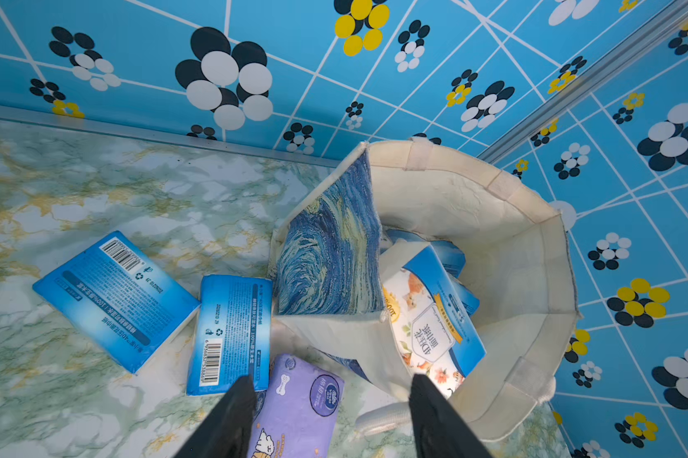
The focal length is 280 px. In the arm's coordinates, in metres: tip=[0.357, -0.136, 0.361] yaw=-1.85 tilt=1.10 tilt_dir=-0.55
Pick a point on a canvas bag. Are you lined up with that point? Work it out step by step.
Canvas bag: at (519, 257)
Going straight down, the gripper lands at: (199, 413)
Offset right in the image ≈ 0.365 m
Offset up in the image ≈ 0.179 m
Image right, in the arm's axes = (cos(yaw), sin(yaw)) = (cos(-1.85), sin(-1.85)) = (-0.276, -0.961)
Image up, in the arm's axes = (-sin(yaw), cos(yaw)) = (0.961, -0.276)
Move = offset right × image right + offset up × image up = 0.365 × (-0.276, -0.961) + 0.179 × (0.961, -0.276) = (0.071, -0.400) m
Goal = tip + move = (0.357, -0.136) + (0.071, -0.400) = (0.428, -0.536) m
Distance to move = √(0.071² + (-0.400)²) = 0.406 m
Lined up (within 0.02 m)? 0.406 ≥ 0.02, so no
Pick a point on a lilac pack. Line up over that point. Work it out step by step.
Lilac pack: at (294, 428)
Going straight down, the gripper lands at: (199, 413)
Offset right in the image ≈ 0.107 m
Offset up in the image ≈ -0.015 m
Image right, in the arm's axes = (cos(yaw), sin(yaw)) = (cos(-1.85), sin(-1.85)) = (-0.276, -0.961)
Image up, in the arm's axes = (-sin(yaw), cos(yaw)) = (0.961, -0.276)
Move = offset right × image right + offset up × image up = 0.107 × (-0.276, -0.961) + (-0.015) × (0.961, -0.276) = (-0.044, -0.099) m
Goal = tip + move = (0.357, -0.136) + (-0.044, -0.099) = (0.313, -0.235) m
Distance to move = √((-0.044)² + (-0.099)²) = 0.108 m
Lined up before moving (within 0.02 m)? 0.108 ≥ 0.02, so no
